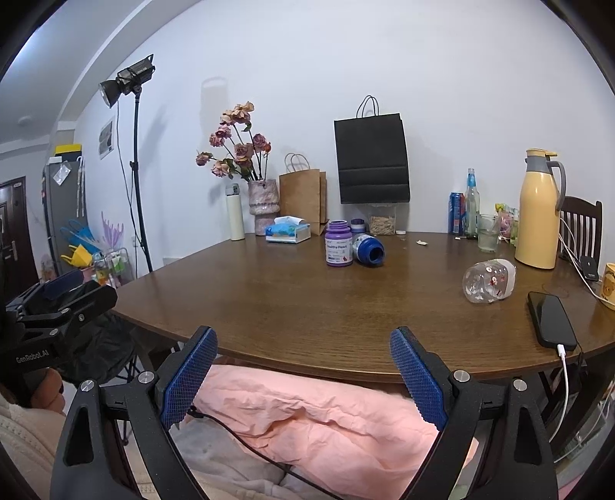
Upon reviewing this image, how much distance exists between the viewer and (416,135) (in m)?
0.750

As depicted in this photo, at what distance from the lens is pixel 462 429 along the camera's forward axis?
1.65 inches

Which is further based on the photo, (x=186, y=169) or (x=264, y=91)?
(x=186, y=169)

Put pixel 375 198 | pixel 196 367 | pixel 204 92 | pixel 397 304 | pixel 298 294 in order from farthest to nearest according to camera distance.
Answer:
1. pixel 204 92
2. pixel 375 198
3. pixel 298 294
4. pixel 397 304
5. pixel 196 367

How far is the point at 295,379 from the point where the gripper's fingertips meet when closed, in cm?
14.6

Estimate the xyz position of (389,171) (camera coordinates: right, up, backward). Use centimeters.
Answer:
(29.1, 30.4, -72.4)

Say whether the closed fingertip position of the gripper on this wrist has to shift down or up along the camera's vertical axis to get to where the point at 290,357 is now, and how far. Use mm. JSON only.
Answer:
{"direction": "down", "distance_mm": 72}

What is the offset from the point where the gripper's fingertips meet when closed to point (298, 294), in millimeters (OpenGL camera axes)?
(-11, -21, -280)

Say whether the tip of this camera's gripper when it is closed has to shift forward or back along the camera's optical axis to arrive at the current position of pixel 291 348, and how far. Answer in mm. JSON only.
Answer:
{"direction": "forward", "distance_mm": 136}

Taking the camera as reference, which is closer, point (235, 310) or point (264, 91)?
point (235, 310)

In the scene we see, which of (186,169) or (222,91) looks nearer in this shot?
(222,91)

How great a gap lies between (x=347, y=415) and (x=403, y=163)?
0.749 m

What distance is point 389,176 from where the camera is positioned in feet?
2.392

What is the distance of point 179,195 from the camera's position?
122.7 cm

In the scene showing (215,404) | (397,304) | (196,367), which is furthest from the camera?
(397,304)

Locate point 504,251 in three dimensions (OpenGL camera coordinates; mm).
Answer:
(619, 31, -530)

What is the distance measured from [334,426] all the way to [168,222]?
149.1 centimetres

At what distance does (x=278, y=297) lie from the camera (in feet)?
1.337

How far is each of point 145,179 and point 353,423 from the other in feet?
5.750

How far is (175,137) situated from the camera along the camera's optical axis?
112.3 cm

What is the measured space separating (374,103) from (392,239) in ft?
1.826

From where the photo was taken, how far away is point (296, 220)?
81.3 cm

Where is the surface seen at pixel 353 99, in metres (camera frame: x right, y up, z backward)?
(0.200, 0.661, -0.781)

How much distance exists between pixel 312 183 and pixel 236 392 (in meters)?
0.793

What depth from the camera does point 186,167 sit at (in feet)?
3.786

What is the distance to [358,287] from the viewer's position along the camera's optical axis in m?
0.418

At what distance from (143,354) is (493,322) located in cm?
73.5
